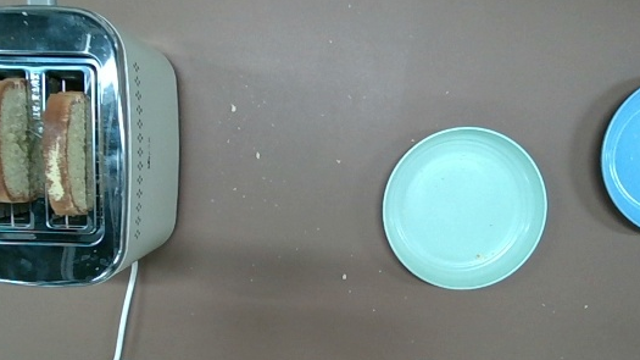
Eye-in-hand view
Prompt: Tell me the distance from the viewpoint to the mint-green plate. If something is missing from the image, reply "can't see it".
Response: 0.581 m

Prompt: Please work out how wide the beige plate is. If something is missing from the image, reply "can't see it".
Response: can't see it

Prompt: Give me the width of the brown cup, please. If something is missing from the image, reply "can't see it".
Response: can't see it

